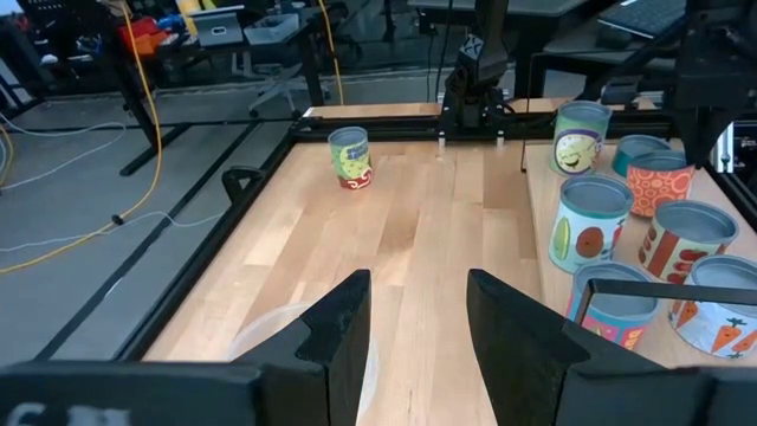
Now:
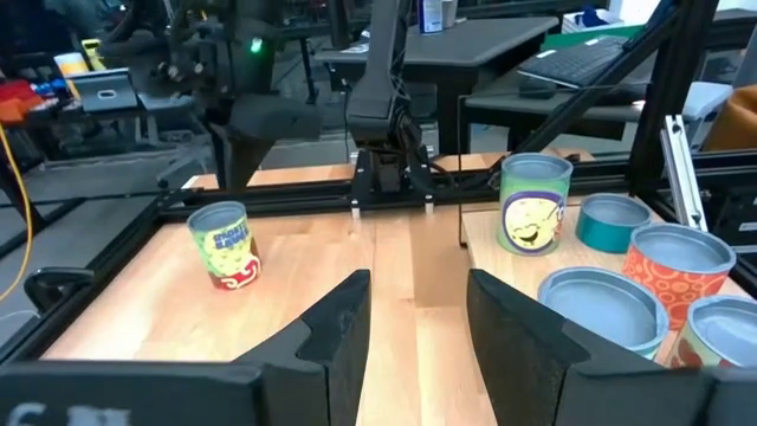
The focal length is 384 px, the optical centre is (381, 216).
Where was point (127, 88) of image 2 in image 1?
[235, 25]
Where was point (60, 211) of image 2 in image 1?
[174, 133]
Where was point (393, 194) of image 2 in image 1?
[472, 129]
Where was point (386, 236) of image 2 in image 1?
[464, 160]
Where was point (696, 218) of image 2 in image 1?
[724, 161]
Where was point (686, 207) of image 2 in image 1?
[718, 151]
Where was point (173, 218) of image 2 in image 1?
[303, 138]
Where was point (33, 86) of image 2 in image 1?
[155, 21]
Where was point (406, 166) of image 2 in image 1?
[485, 106]
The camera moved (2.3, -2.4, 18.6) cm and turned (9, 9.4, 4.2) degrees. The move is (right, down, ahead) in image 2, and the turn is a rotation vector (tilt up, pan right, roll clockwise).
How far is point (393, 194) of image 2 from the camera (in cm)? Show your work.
Same point in image 1: (472, 129)
Lens distortion: small
With the camera's turn undone = (472, 129) rotated by (-9, -9.4, -4.2) degrees = (402, 188)
Shift in x = 402 - 393 = 9 px, too small to triangulate
Depth ~ 56.3 cm
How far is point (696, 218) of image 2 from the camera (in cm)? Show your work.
Same point in image 1: (724, 161)
Lens distortion: small
With the camera's turn undone = (724, 161) rotated by (-9, -9.4, -4.2) degrees = (619, 205)
Shift in x = 619 - 696 = -77 px
Pixels from centre = 619 - 381 = 238 px
Depth = (focal length * move right - pixels from centre * move ahead) / shift = (384 * 2.3 - 238 * 18.6) / (-77) = (883.2 - 4426.8) / (-77) = -3543.6 / (-77) = 46.0 cm
